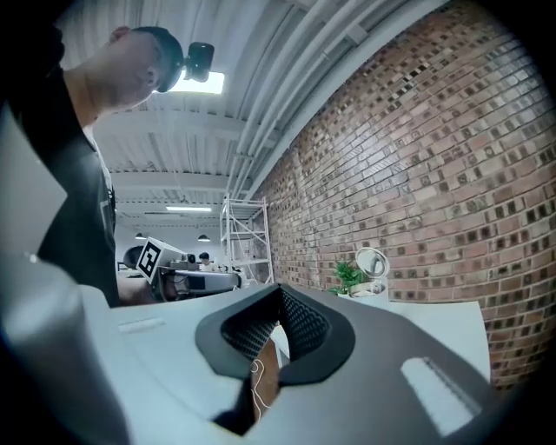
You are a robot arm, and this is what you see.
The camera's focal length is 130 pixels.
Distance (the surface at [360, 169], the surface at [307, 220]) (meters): 0.63
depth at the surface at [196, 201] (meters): 3.96
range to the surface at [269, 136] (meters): 1.69
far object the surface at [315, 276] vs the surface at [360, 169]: surface at [315, 276]
